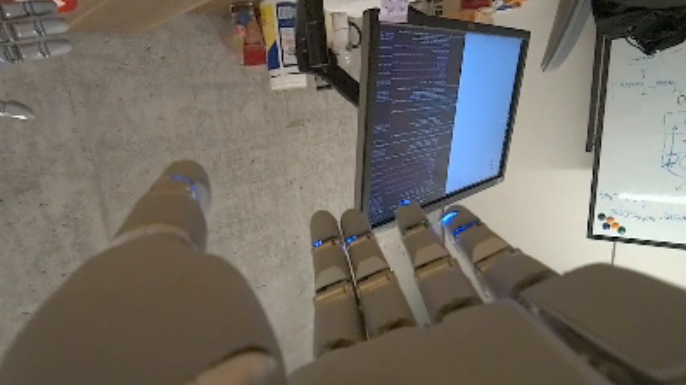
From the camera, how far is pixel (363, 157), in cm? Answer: 70.9
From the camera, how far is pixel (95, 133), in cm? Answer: 91.5
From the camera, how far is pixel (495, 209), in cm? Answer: 228.6
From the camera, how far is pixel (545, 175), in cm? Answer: 208.4
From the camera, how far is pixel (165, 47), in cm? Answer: 104.7
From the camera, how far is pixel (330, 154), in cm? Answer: 159.5
